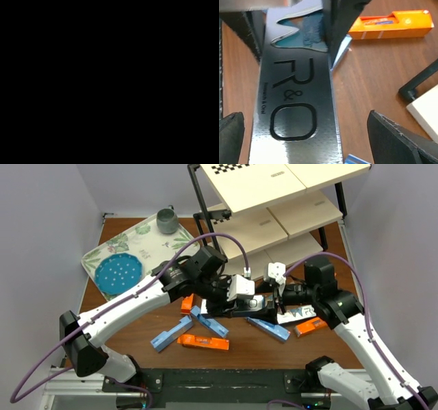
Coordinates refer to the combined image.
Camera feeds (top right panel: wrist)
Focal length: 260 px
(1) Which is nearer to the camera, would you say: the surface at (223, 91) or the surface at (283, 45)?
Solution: The surface at (283, 45).
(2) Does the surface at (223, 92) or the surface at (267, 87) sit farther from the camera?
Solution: The surface at (223, 92).
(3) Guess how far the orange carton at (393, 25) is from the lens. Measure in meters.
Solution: Approximately 0.446 m.
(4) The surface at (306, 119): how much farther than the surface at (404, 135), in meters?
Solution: Approximately 0.030 m.
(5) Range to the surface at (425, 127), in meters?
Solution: Approximately 0.399 m.
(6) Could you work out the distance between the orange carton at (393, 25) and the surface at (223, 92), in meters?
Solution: Approximately 0.309 m.
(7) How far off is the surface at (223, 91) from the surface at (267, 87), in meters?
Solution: Approximately 0.296 m.
